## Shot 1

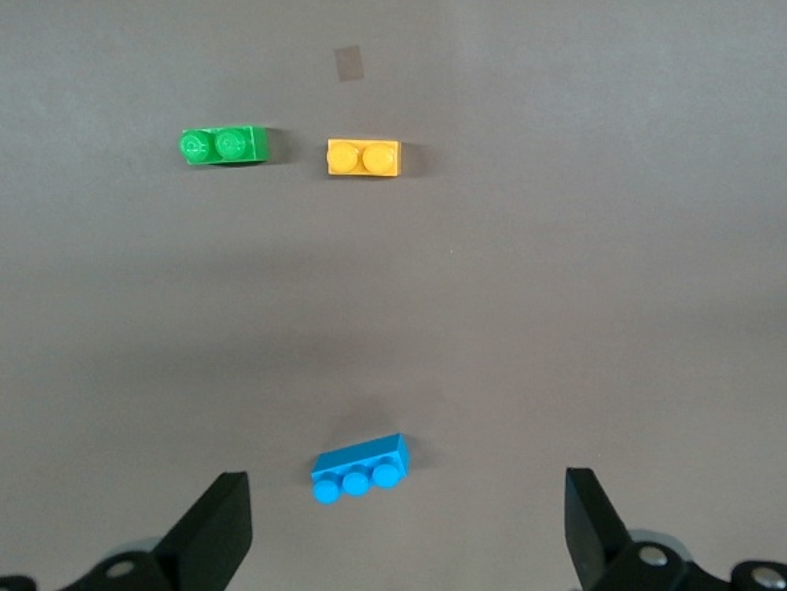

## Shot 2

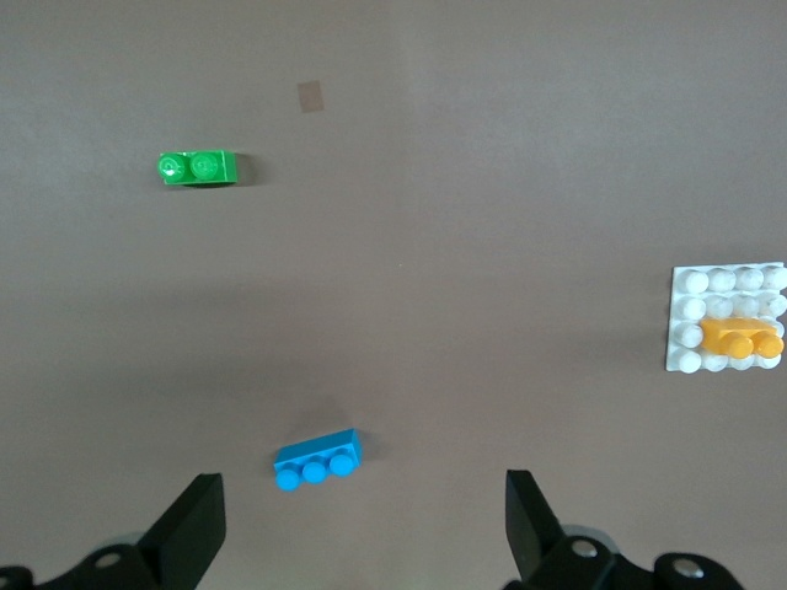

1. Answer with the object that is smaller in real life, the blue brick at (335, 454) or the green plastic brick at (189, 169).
The green plastic brick.
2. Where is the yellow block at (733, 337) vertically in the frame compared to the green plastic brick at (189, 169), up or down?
Down.
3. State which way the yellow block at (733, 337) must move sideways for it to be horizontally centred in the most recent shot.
Left.
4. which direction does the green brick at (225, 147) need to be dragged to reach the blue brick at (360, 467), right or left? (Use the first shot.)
Right.
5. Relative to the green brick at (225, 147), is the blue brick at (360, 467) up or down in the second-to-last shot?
Down.
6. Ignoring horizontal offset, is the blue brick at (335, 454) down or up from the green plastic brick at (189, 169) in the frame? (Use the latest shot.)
Down.
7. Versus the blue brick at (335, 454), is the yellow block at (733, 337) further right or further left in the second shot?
Right.
